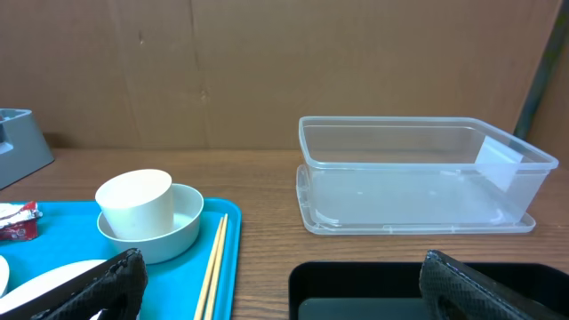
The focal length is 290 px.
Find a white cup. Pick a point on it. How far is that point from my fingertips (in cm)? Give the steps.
Where the fingertips would meet: pixel (281, 264), depth ≈ 9.5 cm
White cup: pixel (133, 196), depth ≈ 31.3 cm
Ahead = object depth - fingertip depth = 31.3 - 9.5 = 21.8 cm
Right of the fingertips ≈ -16.1 cm
Down from the fingertips ≈ 0.7 cm
Total distance = √(ahead² + right² + down²) = √(21.8² + (-16.1)² + 0.7²) = 27.1 cm
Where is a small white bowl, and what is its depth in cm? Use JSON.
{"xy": [161, 248], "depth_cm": 32.0}
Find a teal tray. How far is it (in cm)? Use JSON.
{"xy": [69, 243], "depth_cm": 36.4}
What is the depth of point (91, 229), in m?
0.387
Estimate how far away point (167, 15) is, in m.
0.522
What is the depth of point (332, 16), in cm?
52.5
